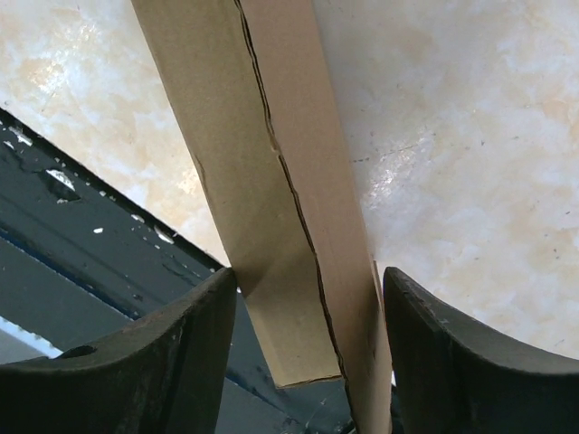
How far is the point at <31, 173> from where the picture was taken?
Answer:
around 23.6 centimeters
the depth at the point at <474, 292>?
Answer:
around 24.2 centimeters
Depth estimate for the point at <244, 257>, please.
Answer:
around 14.0 centimeters
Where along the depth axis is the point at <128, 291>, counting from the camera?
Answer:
around 25.9 centimeters
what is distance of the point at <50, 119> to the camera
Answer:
around 22.5 centimeters
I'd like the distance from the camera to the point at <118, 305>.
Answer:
around 26.2 centimeters
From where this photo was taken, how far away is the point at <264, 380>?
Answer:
around 27.6 centimeters
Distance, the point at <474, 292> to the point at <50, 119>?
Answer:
around 27.1 centimeters
